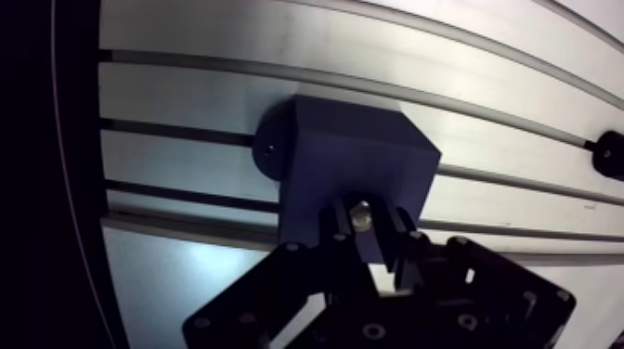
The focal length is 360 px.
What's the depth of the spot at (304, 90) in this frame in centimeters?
22.5 cm
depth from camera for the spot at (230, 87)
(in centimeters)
22.2 cm
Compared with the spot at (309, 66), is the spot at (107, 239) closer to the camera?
No
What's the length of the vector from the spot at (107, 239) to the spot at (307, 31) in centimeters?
22.0 cm
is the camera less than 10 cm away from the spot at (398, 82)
No
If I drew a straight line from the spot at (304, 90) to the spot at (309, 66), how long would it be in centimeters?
1.7 cm
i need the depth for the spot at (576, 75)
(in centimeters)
22.1 cm
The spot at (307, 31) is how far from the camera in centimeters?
20.7 cm
